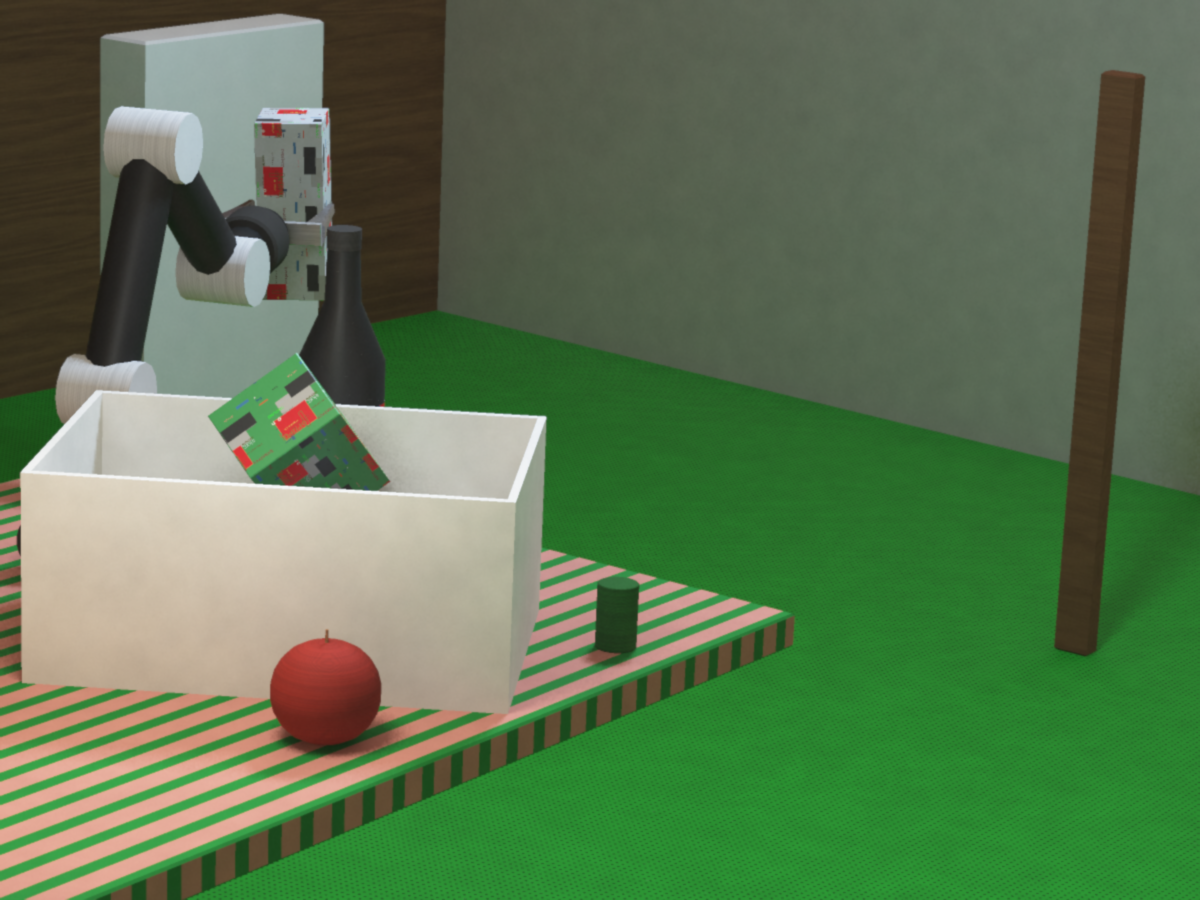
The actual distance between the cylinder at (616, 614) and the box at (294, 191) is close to 3.0 feet.
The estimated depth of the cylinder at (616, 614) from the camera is 8.7 feet.
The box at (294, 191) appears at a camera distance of 11.1 feet.
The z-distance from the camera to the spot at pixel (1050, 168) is 18.9 feet.
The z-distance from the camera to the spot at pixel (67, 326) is 19.9 feet.
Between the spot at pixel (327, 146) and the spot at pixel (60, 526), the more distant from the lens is the spot at pixel (327, 146).
